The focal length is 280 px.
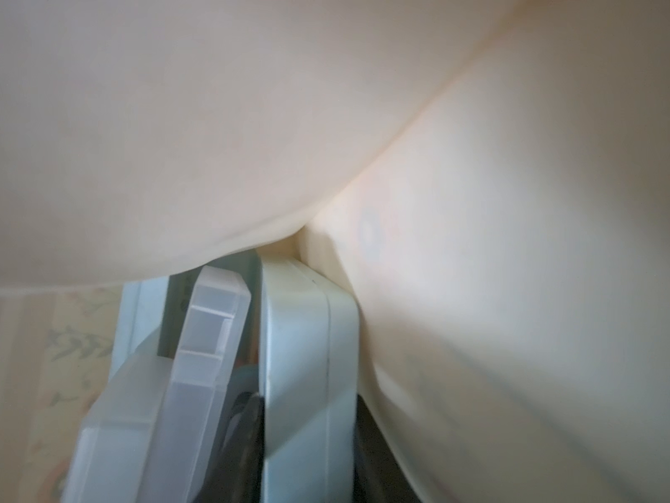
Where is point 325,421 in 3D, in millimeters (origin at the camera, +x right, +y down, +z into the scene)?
(-3, 42, 76)

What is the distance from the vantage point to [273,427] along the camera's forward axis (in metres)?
0.071

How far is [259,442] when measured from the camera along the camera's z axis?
7.7cm

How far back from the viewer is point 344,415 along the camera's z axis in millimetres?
78

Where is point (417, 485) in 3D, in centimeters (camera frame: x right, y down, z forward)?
(2.3, 6.1, 8.2)

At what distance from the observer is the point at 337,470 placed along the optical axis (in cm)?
7.7

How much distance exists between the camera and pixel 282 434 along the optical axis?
0.234 feet

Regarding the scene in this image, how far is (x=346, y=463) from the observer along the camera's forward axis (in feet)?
0.258

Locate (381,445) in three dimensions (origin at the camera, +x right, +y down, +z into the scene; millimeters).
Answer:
(11, 46, 73)

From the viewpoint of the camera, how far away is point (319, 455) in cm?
7.5

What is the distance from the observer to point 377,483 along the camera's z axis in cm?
6.3

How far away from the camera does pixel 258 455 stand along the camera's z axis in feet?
0.252
